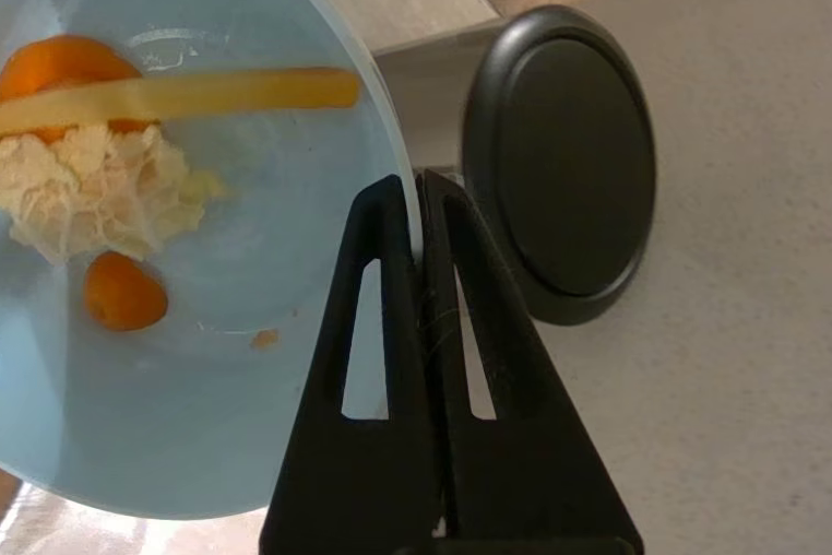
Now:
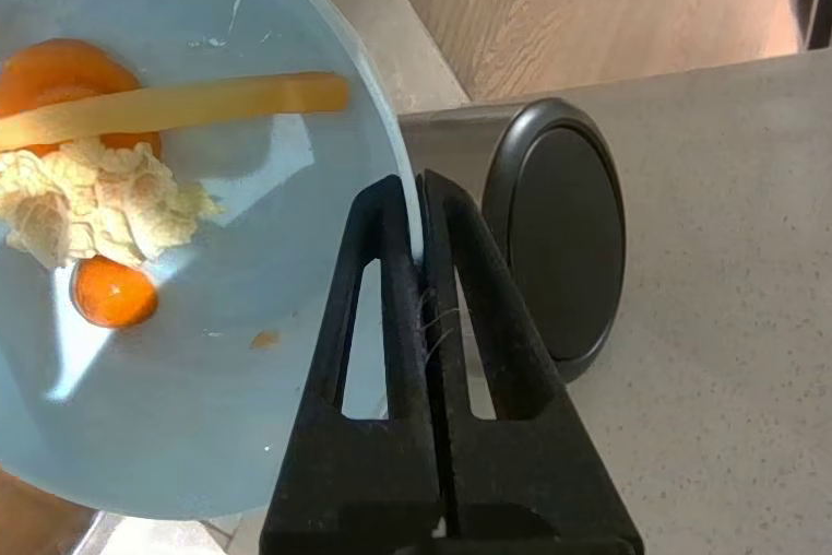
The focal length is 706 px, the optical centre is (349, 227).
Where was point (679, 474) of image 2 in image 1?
[720, 413]
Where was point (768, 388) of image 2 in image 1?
[821, 311]
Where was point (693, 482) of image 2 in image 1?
[735, 421]
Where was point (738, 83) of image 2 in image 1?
out of view
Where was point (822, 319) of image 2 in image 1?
out of view
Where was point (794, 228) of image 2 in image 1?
out of view
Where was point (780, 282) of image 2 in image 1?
out of view
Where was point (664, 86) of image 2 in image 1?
out of view
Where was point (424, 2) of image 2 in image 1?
out of view
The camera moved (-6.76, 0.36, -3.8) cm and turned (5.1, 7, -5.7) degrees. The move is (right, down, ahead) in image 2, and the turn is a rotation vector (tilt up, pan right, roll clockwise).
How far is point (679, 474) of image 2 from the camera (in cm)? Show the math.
Match in image 1: (720, 413)
Lens distortion: small
With the camera's turn undone = (720, 413) rotated by (-5.1, -7, 5.7) degrees = (603, 501)
Disparity in x = 603 − 679 = -76 px
Pixels from centre = 603 − 349 = 254 px
Depth = (focal length × move right − pixels from centre × move ahead) / disparity = (706 × (-6.76) − 254 × (-3.8)) / (-76) = (-4772.56 − (-965.2)) / (-76) = -3807.36 / (-76) = 50.1 cm
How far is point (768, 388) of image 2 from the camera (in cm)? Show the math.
Match in image 1: (821, 311)
Lens distortion: too large to triangulate
Estimated depth ≈ 50.4 cm
